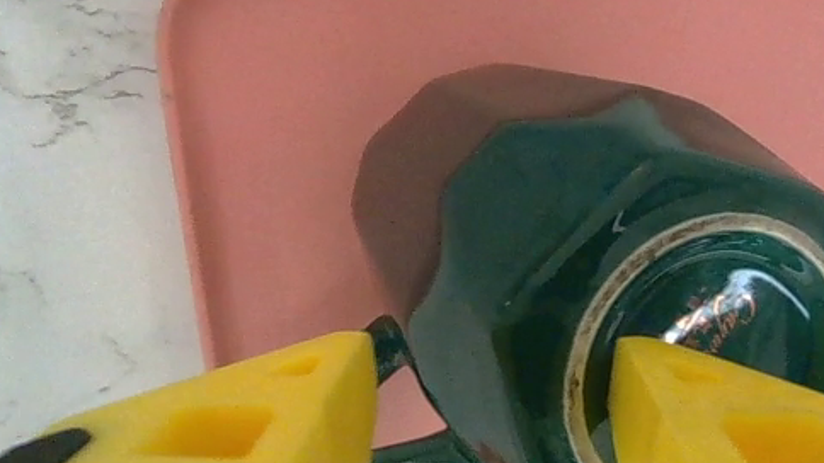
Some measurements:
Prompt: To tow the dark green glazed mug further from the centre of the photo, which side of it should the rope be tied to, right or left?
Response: Right.

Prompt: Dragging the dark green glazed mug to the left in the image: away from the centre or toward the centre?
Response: Toward the centre.

